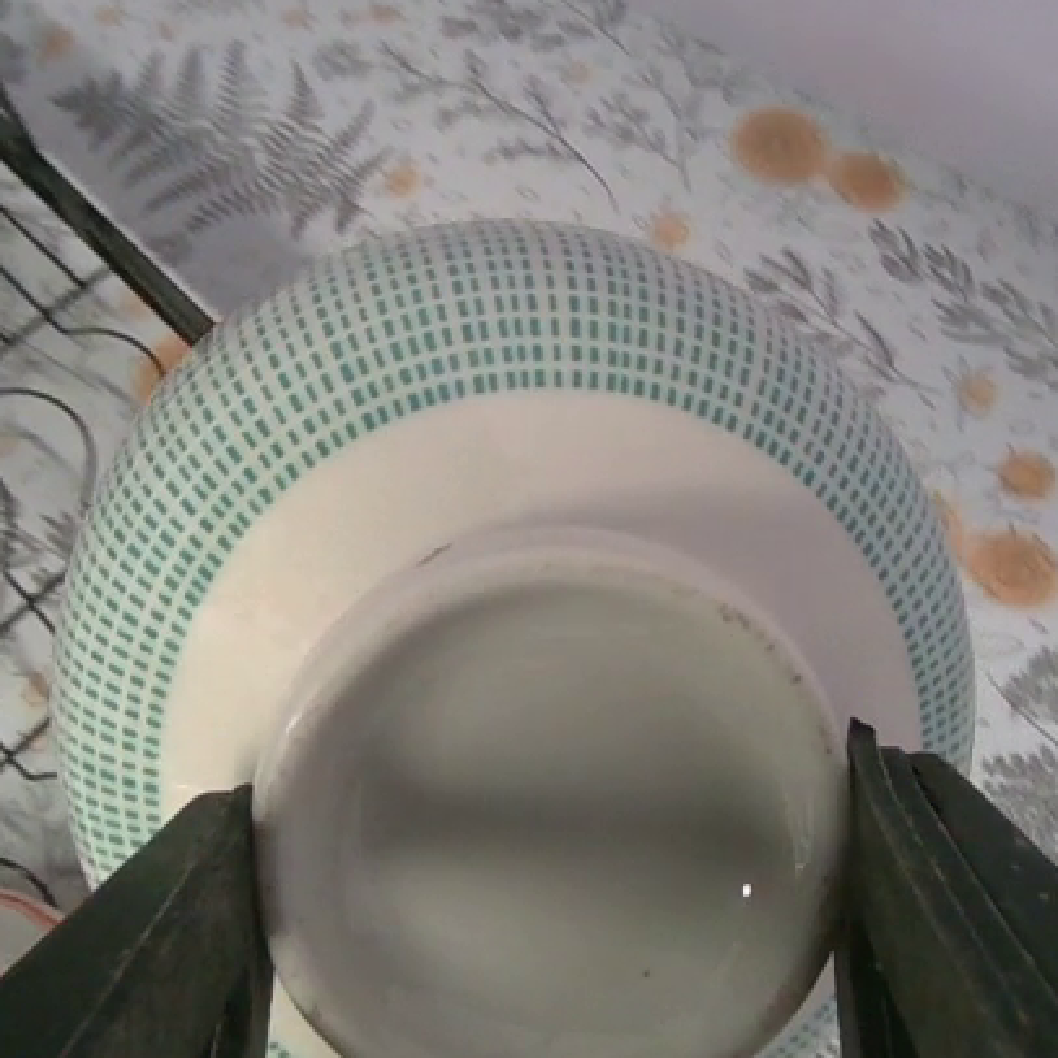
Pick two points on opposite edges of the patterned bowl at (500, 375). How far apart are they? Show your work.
Real size ≈ 8.6 cm
Edges: (69, 579), (911, 468)
Apparent size = √((911 - 69)² + (579 - 468)²) = 849 px
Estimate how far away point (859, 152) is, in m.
0.481
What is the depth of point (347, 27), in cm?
51.4
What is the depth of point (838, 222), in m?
0.466
